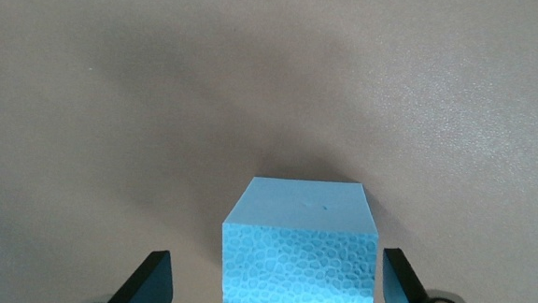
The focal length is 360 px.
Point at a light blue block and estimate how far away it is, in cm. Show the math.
Pixel: (300, 239)
Endpoints: (223, 262), (374, 264)
Apparent size = sqrt((374 - 223)**2 + (264 - 262)**2) = 151 px
Physical size ~ 5.9 cm
Distance = focal length * physical size / apparent size = 360 * 5.9 / 151 = 14.1 cm
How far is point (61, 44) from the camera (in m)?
0.190
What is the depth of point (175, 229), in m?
0.202
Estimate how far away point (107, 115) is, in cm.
19.5
